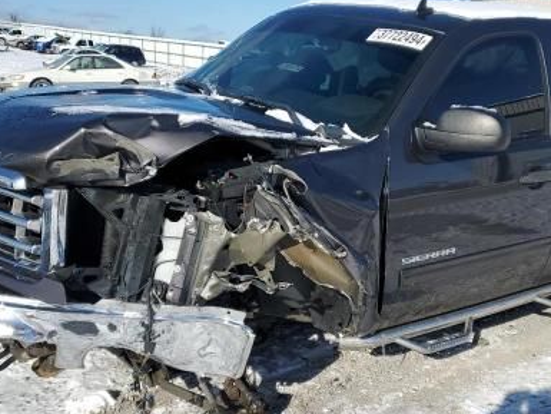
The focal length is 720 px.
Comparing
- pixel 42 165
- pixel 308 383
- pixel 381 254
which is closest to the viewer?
pixel 42 165

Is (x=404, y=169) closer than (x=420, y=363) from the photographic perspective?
Yes

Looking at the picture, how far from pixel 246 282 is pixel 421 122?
1160 millimetres

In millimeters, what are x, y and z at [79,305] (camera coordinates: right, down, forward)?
(-749, 381, 2792)

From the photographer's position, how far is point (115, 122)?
9.21 ft

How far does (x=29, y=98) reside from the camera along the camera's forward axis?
3534 mm

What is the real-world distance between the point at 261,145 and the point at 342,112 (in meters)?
0.69

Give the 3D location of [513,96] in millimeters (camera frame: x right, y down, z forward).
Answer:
(1289, -599, 3843)

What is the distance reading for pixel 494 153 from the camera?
3.64 meters

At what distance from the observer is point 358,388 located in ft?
12.7

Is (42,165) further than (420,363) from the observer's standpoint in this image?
No

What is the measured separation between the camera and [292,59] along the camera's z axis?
4.10 meters

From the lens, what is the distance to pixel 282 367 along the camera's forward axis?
13.2 feet

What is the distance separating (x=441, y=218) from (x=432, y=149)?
354 mm

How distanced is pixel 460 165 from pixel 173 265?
1501 millimetres

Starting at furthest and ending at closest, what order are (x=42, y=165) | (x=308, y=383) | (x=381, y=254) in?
(x=308, y=383) → (x=381, y=254) → (x=42, y=165)

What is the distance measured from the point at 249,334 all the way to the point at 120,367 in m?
1.42

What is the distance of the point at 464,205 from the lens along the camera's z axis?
11.7ft

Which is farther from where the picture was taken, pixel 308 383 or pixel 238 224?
pixel 308 383

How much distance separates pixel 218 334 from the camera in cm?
284

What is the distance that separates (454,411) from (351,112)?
164cm

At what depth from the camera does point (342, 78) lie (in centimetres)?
379

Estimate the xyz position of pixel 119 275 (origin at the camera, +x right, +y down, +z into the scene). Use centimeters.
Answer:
(-64, 29, 301)
